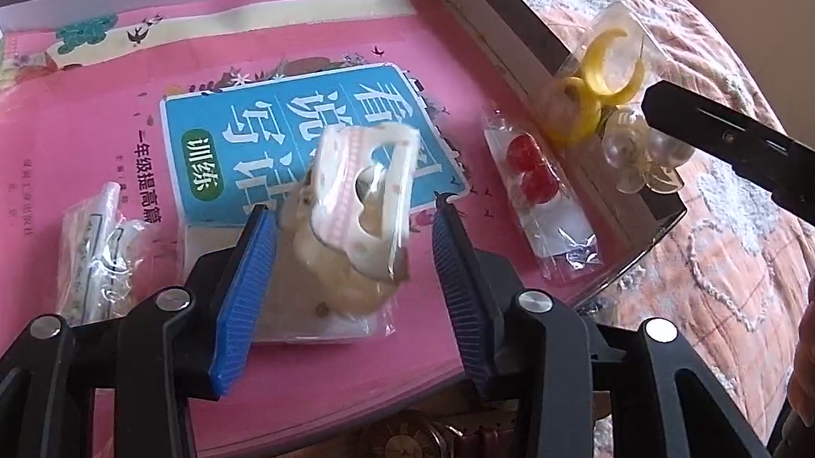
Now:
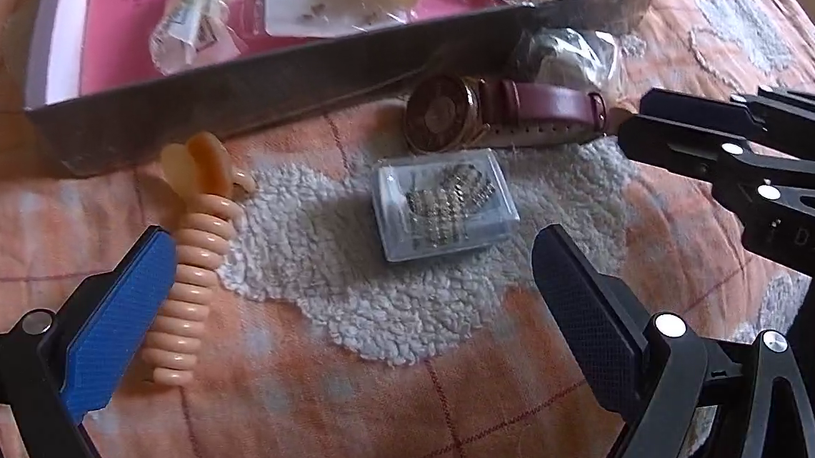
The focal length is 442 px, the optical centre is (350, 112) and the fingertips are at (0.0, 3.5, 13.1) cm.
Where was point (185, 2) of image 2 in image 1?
[77, 309]
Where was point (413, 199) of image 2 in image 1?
out of view
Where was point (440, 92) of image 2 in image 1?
[405, 432]
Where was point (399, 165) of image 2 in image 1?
out of view
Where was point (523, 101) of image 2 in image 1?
[504, 451]
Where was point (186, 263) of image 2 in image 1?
out of view
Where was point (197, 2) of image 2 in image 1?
[90, 311]
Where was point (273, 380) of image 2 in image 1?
out of view
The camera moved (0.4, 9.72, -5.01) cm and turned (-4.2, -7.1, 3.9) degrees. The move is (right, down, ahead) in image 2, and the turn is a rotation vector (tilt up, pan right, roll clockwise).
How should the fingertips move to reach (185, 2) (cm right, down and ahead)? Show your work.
Same point in image 1: (77, 309)
Lens distortion: too large to triangulate
Estimated depth ~ 16.3 cm
Right of the camera ~ -6.6 cm
Down from the camera ~ -4.4 cm
Offset = (right, down, depth) - fingertips = (-6.6, -4.4, 16.3) - (0.0, 3.5, 13.1) = (-6.6, -7.9, 3.2) cm
Would closing now pinch that exact spot? no
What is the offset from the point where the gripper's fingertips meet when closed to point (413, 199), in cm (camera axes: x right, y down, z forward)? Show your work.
Same point in image 1: out of view, so can't triangulate
Estimated depth ~ 13.5 cm
Right of the camera = (x - centre x) * depth / focal length = (413 - 350) * 13.5 / 442 = 1.9 cm
Down from the camera = (y - centre y) * depth / focal length = (199 - 112) * 13.5 / 442 = 2.7 cm
Offset = (right, down, depth) - fingertips = (1.9, 2.7, 13.5) - (0.0, 3.5, 13.1) = (1.9, -0.8, 0.4) cm
Would closing now pinch that exact spot? maybe
